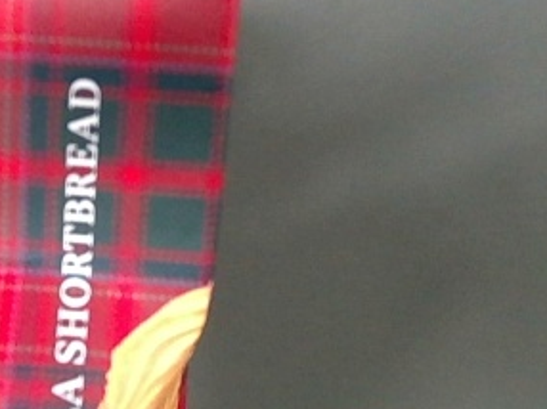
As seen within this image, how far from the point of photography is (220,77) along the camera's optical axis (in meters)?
0.101

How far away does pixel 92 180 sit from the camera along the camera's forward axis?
0.099m

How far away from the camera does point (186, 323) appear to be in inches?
4.16

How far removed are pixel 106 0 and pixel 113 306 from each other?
4.2 centimetres

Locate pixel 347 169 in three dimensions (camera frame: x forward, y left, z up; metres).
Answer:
(0.303, -0.028, 0.014)

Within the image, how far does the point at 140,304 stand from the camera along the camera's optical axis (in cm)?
10.3

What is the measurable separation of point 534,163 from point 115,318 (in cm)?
24.7

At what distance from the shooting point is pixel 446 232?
31.6 centimetres

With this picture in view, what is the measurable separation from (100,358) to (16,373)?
0.040ft

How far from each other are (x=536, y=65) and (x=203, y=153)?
0.770 ft

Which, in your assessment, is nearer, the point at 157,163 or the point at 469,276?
the point at 157,163

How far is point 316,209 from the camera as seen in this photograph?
0.305m

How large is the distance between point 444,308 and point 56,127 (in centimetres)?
25.3

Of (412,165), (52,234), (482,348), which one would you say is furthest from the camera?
(482,348)

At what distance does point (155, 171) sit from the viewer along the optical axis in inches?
3.95

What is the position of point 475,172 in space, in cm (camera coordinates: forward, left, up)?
(31.1, -7.8, 1.2)

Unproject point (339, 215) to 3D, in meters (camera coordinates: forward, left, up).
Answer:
(0.307, -0.025, -0.004)

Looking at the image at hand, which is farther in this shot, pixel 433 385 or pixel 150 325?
pixel 433 385

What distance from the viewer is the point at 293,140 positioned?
0.974ft

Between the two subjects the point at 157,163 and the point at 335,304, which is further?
the point at 335,304

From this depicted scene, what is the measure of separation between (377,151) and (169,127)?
0.211 meters

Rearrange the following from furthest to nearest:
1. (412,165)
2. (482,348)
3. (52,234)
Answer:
(482,348) > (412,165) > (52,234)

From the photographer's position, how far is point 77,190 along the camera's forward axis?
9.9 cm
